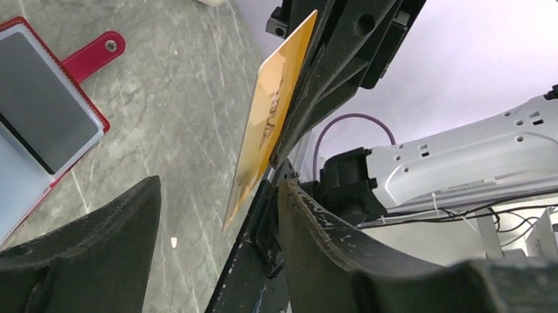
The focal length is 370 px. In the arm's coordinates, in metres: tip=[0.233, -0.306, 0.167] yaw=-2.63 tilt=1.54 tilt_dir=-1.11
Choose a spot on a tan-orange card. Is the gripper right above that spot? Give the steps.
Tan-orange card: pixel (279, 72)
Going straight down, the gripper lands at: (13, 252)
Error right in the picture ≈ -0.017 m, after correcting for the viewing angle (in raw pixels, the point is right of the landing spot)
Error up in the picture ≈ 0.028 m
Picture right, in the arm's axes = (cos(yaw), sin(yaw)) = (cos(-2.63), sin(-2.63)) = (-0.872, -0.490)
Picture up, in the arm's axes = (-sin(yaw), cos(yaw)) = (0.490, -0.872)
Move = error right * picture right + error up * picture up = -0.017 * (-0.872, -0.490) + 0.028 * (0.490, -0.872) = (0.029, -0.016) m
New position = tip + move = (0.233, -0.306) + (0.029, -0.016) = (0.262, -0.322) m
Length of the move = sqrt(0.029^2 + (-0.016)^2) = 0.033 m
Lined up (within 0.02 m)? 0.033 >= 0.02, so no
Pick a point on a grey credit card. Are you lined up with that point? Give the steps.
Grey credit card: pixel (7, 74)
Going straight down, the gripper lands at: (13, 252)
Error right in the picture ≈ -0.051 m
Error up in the picture ≈ 0.096 m
Picture right, in the arm's axes = (cos(yaw), sin(yaw)) = (cos(-2.63), sin(-2.63)) = (-0.872, -0.490)
Picture up, in the arm's axes = (-sin(yaw), cos(yaw)) = (0.490, -0.872)
Move = error right * picture right + error up * picture up = -0.051 * (-0.872, -0.490) + 0.096 * (0.490, -0.872) = (0.092, -0.059) m
New position = tip + move = (0.233, -0.306) + (0.092, -0.059) = (0.325, -0.365) m
Length of the move = sqrt(0.092^2 + (-0.059)^2) = 0.109 m
Lined up (within 0.02 m)? 0.109 >= 0.02, so no
